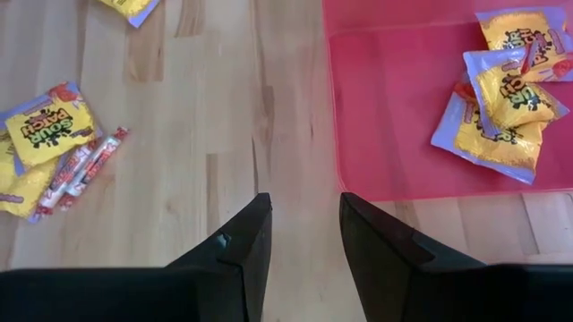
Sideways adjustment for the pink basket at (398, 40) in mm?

101 mm to the right

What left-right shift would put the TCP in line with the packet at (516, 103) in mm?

175 mm to the right

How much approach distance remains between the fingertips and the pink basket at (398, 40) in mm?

214 mm

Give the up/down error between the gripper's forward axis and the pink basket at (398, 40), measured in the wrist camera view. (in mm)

65 mm up

